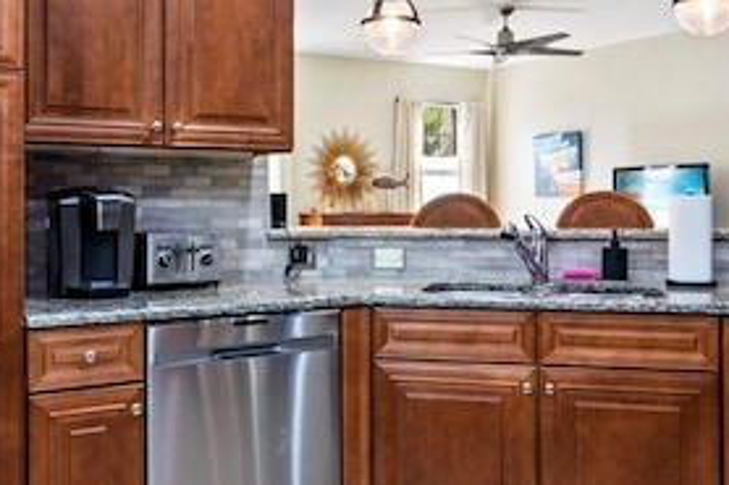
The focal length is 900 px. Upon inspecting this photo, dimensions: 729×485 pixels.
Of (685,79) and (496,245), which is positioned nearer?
(496,245)

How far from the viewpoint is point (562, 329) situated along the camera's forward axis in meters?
2.64

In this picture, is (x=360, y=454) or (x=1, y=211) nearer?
(x=1, y=211)

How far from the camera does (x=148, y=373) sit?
2.35 m

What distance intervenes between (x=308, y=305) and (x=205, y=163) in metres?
0.75

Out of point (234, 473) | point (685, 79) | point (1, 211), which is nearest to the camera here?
point (1, 211)

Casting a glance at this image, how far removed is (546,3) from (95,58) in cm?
511

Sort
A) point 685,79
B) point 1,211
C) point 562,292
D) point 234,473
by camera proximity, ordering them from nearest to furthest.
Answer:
1. point 1,211
2. point 234,473
3. point 562,292
4. point 685,79

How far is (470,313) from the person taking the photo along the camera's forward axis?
270 cm

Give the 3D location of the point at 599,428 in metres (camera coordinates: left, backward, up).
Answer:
(-0.67, -2.62, -0.54)

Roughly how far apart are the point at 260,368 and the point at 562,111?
722 cm

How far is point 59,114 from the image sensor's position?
2.47m

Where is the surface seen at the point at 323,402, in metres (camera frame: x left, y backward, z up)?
(0.13, -2.67, -0.48)

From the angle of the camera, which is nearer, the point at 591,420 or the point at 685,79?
the point at 591,420

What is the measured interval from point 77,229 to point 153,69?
20.6 inches

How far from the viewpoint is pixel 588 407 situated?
2.62 metres

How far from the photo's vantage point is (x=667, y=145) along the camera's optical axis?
812 cm

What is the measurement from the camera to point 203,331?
7.97ft

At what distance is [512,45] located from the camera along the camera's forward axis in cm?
651

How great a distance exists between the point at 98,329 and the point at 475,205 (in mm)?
2404

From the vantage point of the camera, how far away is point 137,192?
2.94m

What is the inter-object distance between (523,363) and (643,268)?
80 cm

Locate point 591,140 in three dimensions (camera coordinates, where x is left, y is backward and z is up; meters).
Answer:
(-2.20, -8.85, 1.00)
